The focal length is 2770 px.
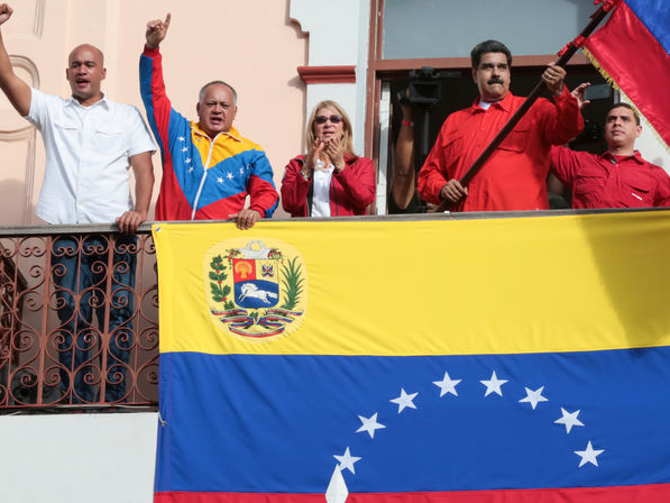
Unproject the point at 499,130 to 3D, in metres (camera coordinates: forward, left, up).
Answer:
(14.50, -0.86, 0.63)

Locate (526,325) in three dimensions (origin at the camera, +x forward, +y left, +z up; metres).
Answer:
(13.69, -0.95, -0.36)

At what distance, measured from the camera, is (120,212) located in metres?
15.2

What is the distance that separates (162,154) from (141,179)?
18 cm

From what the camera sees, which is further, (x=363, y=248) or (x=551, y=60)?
(x=551, y=60)

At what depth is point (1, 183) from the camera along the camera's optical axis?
17007 mm

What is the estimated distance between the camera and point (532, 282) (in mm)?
13766

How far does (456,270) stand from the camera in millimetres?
13858

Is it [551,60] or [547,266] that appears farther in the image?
[551,60]

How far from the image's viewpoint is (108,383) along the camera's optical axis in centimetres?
1444

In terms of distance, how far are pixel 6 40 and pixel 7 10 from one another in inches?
98.5

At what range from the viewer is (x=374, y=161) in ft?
56.5

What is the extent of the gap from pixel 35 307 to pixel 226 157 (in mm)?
1676

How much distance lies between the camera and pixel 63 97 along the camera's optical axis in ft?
56.4

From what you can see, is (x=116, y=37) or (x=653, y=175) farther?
(x=116, y=37)

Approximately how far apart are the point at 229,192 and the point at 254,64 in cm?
240

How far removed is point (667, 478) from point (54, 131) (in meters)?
4.15

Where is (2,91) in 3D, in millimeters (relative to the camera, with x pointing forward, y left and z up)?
(16647, 1995, 961)

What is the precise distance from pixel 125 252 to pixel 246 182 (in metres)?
0.91

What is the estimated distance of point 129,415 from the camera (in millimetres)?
13992

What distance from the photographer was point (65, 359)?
574 inches
